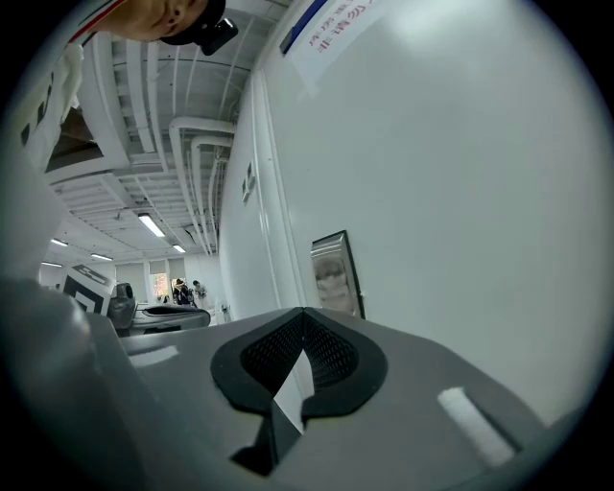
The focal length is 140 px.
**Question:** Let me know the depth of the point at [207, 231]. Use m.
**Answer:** About 2.55 m.

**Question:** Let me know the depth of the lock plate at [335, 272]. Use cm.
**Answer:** The camera is 18 cm from the lock plate at [335, 272].

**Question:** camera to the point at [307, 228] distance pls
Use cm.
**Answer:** Approximately 23 cm.

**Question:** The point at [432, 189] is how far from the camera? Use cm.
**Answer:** Roughly 9 cm.

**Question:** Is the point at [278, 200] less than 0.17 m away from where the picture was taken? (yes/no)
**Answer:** no

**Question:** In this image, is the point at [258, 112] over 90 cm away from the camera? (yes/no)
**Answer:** no

